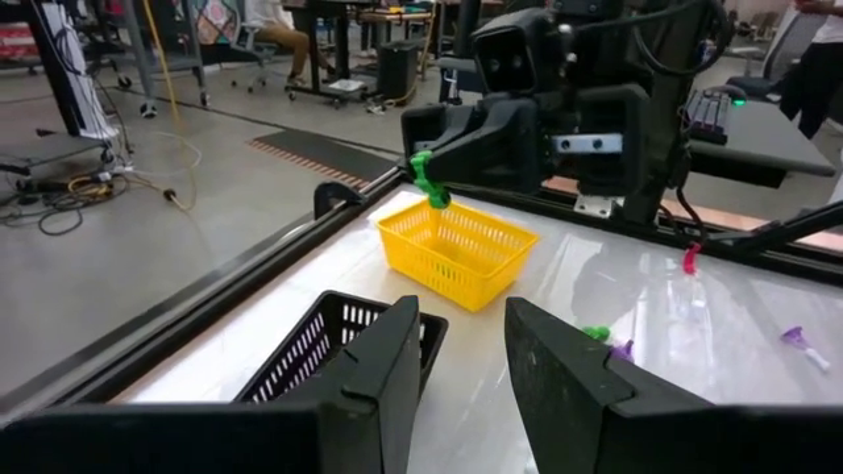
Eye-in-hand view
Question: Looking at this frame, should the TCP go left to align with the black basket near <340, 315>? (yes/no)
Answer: Yes.

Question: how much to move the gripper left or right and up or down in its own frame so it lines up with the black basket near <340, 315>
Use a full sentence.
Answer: To center the black basket near <340, 315> on the tool axis, the gripper moves 0.085 meters left and 0.132 meters down.

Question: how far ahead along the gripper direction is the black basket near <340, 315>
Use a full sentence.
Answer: For the fingertips to be even with the black basket near <340, 315>, the arm must advance 0.229 meters.

